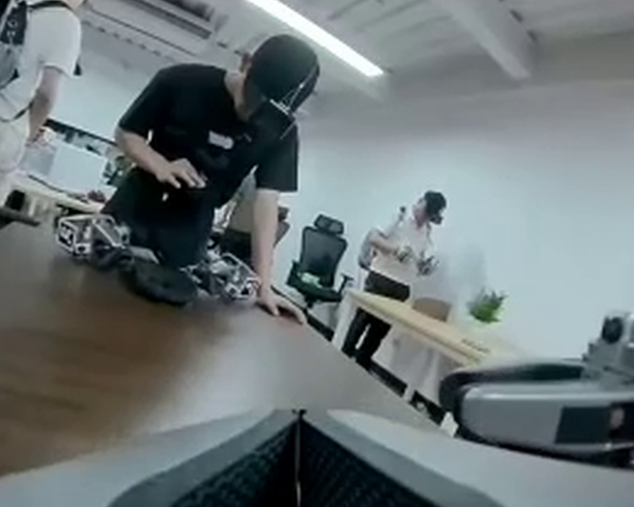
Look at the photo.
Q1. How far into the scene is the spot at pixel [581, 149], counting from the camera?
A1. Estimated at 212cm.

Q2. How far into the scene is the spot at pixel [544, 88], counting from the camera?
A2. Estimated at 235cm.

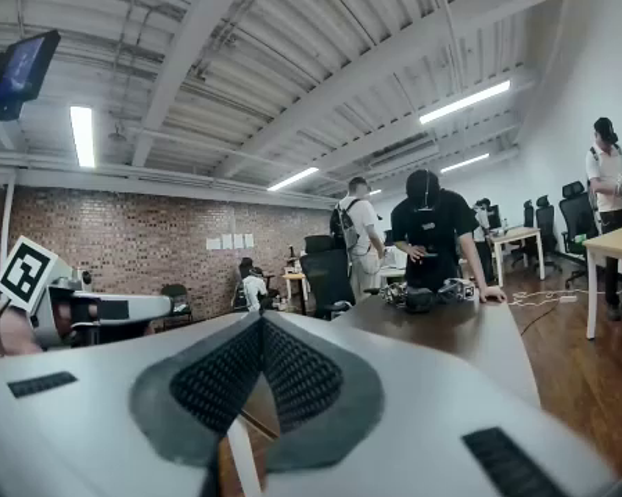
Q3. How far into the scene is the spot at pixel [369, 237], counting from the camera?
A3. Estimated at 223cm.

Q4. How far into the scene is the spot at pixel [115, 104], counting from the camera?
A4. Estimated at 134cm.

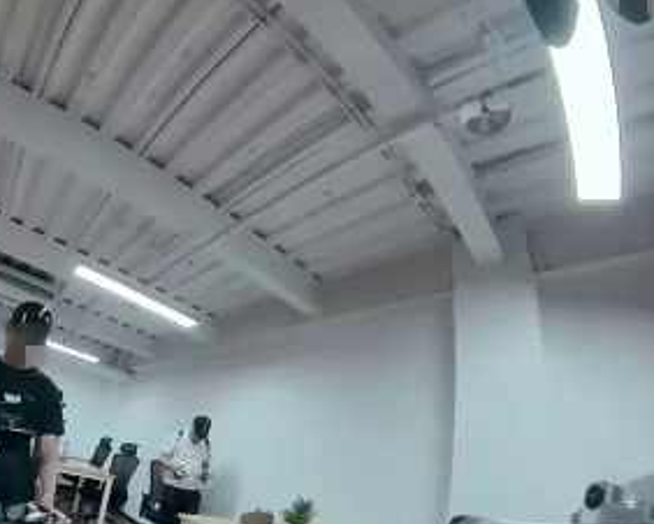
Q5. How far into the scene is the spot at pixel [100, 441], counting from the camera?
A5. Estimated at 387cm.

Q6. How far into the scene is the spot at pixel [93, 182], counting from the camera?
A6. Estimated at 196cm.

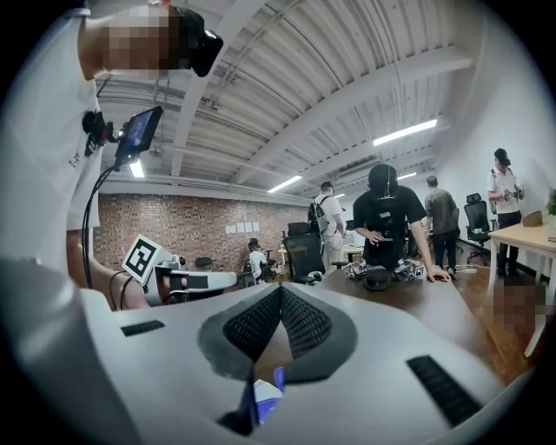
Q7. How far into the scene is the spot at pixel [340, 227], counting from the camera?
A7. Estimated at 176cm.

Q8. How far into the scene is the spot at pixel [196, 220], counting from the camera?
A8. Estimated at 310cm.

